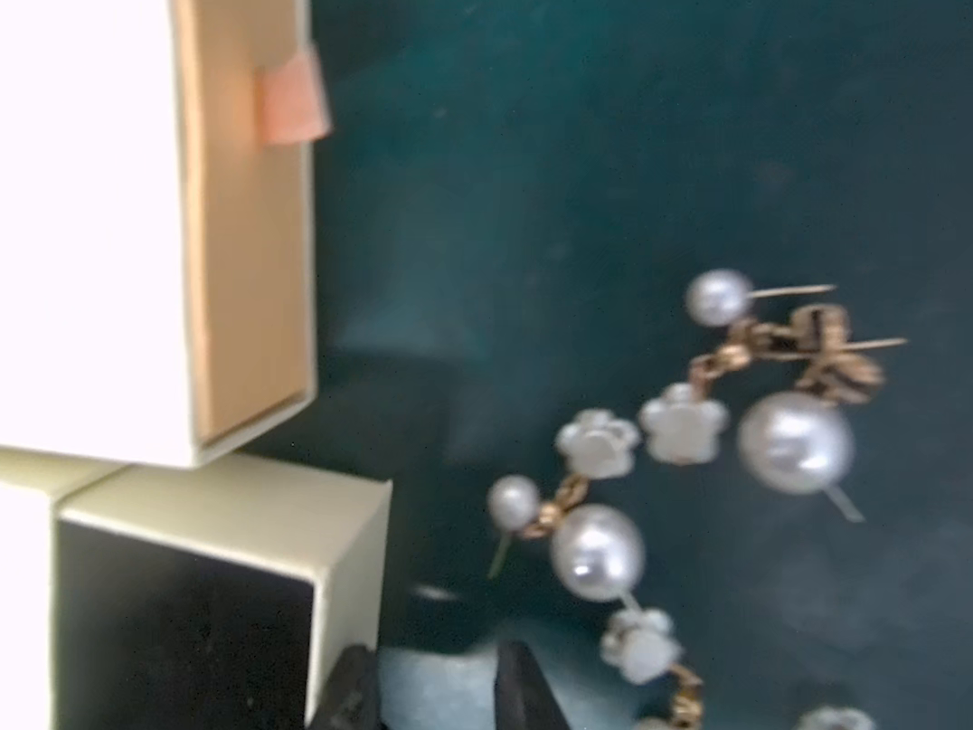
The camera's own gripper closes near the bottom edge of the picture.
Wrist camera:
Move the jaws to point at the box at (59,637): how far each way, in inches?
left: 2.1 inches, up: 0.3 inches
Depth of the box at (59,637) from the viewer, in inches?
3.7 inches
